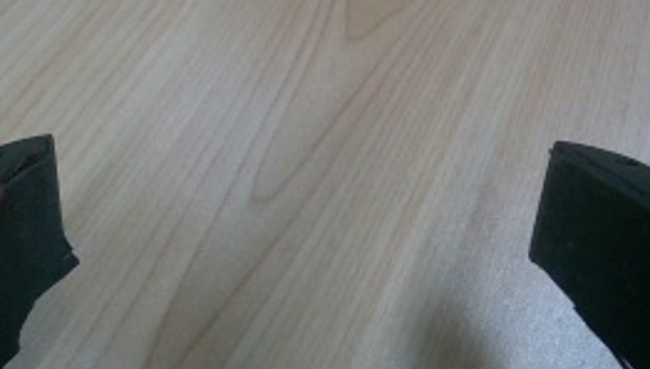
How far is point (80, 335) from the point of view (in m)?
0.116

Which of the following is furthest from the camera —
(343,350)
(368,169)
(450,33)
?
(450,33)

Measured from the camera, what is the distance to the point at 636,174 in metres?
0.085

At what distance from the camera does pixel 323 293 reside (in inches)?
4.84

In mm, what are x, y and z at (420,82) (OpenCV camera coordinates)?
(26, -28, 151)

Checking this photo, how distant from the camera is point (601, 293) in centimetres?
8.6

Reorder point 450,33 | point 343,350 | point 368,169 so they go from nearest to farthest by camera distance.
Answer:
1. point 343,350
2. point 368,169
3. point 450,33

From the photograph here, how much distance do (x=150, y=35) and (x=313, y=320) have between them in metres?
0.098

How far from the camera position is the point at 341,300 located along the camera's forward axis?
0.402 ft

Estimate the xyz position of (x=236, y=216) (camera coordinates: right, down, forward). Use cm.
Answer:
(-2.2, 0.8, 13.1)

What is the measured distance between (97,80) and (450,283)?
0.109 metres

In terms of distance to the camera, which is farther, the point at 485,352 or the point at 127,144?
the point at 127,144

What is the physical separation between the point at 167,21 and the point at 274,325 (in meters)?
0.099

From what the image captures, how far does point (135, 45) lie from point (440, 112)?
9.1 cm

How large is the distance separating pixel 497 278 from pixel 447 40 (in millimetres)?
70

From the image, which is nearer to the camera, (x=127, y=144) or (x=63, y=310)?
(x=63, y=310)

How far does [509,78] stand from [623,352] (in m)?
0.088

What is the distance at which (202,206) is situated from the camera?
132 millimetres

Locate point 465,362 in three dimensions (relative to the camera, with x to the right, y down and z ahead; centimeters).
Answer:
(2.8, 3.6, 11.8)

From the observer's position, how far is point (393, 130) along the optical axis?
144 mm

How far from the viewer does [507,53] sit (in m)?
0.157

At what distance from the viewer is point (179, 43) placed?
15.6 cm

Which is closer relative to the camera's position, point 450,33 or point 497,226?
point 497,226
